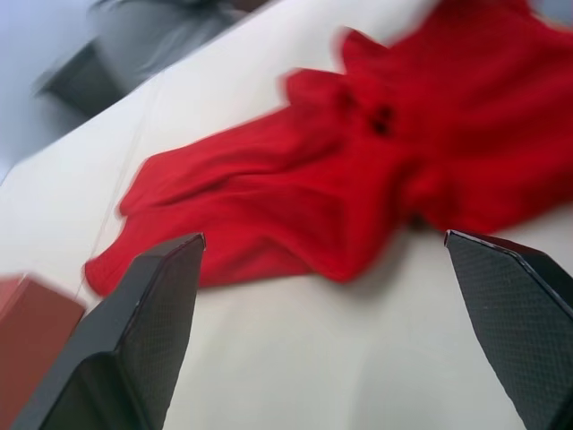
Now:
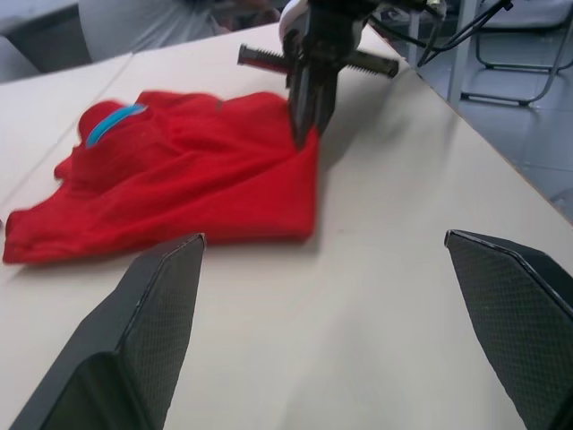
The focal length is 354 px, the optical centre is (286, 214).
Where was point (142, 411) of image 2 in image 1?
on the gripper
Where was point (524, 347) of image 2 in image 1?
on the gripper
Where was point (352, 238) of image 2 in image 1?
hidden
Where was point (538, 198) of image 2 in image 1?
out of view
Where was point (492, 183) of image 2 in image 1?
out of view
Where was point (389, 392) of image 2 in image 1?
out of view
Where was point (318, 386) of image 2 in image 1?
out of view
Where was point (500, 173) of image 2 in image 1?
out of view
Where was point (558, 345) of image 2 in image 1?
on the gripper
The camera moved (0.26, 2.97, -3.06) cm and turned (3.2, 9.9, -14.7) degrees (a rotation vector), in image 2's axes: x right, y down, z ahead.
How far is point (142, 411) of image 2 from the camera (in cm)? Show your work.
Same point in image 1: it moves with the camera, so can't triangulate
Estimated depth ≈ 6.0 cm
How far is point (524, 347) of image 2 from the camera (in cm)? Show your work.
Same point in image 1: it moves with the camera, so can't triangulate
Estimated depth ≈ 6.8 cm
